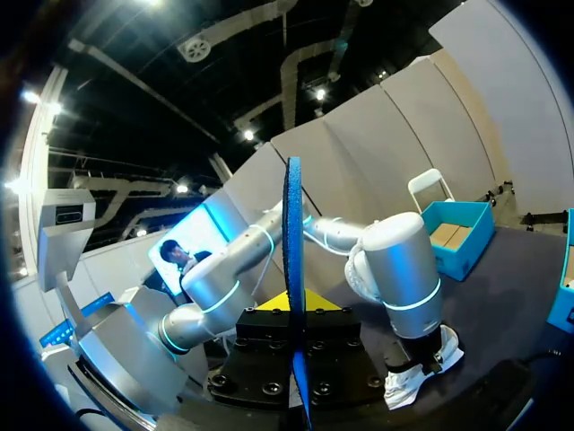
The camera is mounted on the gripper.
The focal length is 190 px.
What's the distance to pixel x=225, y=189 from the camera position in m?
Around 2.03 metres
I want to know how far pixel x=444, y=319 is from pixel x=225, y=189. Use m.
Around 2.18 metres
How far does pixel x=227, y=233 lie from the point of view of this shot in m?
Around 2.00 metres
